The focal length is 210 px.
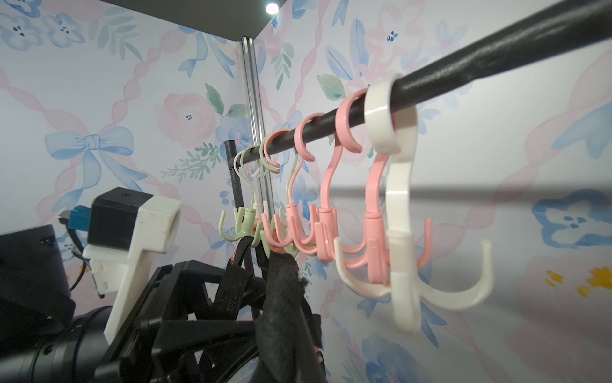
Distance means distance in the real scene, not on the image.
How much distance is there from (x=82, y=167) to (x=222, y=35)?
481 mm

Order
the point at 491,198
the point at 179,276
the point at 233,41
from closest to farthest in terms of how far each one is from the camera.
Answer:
the point at 179,276, the point at 491,198, the point at 233,41

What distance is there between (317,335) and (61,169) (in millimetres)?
578

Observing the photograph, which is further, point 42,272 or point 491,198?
point 491,198

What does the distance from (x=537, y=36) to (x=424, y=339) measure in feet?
1.400

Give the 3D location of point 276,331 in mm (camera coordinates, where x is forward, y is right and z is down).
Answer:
(74, -5, 45)

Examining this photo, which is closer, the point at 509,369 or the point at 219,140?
the point at 509,369

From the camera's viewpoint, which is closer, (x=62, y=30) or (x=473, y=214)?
(x=473, y=214)

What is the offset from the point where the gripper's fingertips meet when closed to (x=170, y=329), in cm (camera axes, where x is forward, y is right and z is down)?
(4.1, -7.8, 3.1)

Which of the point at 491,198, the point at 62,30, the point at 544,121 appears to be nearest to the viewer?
the point at 544,121

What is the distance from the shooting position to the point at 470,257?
0.295 m

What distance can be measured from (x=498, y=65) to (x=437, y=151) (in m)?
0.267

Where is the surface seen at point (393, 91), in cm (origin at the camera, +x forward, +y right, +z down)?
(11.4, 5.4, -5.0)

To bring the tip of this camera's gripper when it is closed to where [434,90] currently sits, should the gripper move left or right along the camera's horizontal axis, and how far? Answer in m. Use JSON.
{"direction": "right", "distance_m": 0.068}

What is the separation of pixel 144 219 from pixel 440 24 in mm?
409

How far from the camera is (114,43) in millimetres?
481

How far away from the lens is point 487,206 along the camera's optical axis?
275 mm

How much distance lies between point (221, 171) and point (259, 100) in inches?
9.56

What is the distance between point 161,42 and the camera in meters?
0.538

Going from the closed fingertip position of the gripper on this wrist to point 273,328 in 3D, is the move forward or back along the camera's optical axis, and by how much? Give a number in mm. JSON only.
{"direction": "back", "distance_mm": 23}

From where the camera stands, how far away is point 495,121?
0.262 metres

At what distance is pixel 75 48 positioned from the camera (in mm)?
444

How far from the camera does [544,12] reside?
72mm

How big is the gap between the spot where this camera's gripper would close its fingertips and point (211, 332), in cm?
8.1

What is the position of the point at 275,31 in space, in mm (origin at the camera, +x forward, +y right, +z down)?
(579, -45, -404)

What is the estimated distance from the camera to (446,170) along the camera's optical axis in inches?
12.16

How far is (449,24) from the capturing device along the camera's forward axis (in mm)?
287
